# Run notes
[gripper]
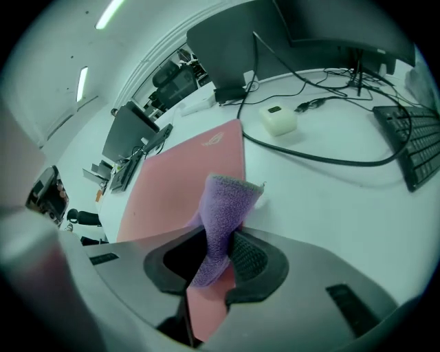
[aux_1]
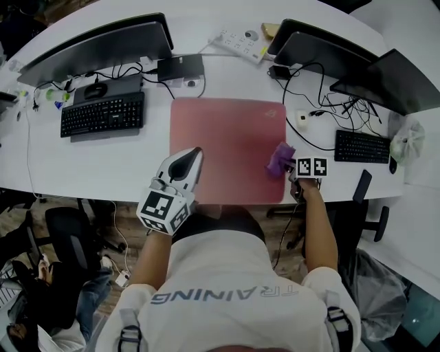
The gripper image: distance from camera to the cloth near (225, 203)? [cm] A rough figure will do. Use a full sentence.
The cloth near (225, 203) is at a depth of 9 centimeters.

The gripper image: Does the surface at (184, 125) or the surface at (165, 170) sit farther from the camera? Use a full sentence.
Measured from the camera, the farther of the surface at (184, 125) and the surface at (165, 170) is the surface at (184, 125).

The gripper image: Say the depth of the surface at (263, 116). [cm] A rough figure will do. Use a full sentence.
Along the camera's viewing axis, the surface at (263, 116) is 15 centimeters out.

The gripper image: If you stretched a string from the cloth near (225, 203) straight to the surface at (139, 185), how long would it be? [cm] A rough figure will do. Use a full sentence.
The distance from the cloth near (225, 203) to the surface at (139, 185) is 38 centimeters.

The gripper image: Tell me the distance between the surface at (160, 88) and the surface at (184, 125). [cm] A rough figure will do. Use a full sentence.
The actual distance between the surface at (160, 88) and the surface at (184, 125) is close to 98 centimeters.

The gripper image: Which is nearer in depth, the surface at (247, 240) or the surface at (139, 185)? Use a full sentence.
Comparing the surface at (247, 240) and the surface at (139, 185), the smaller distance from the camera belongs to the surface at (247, 240).

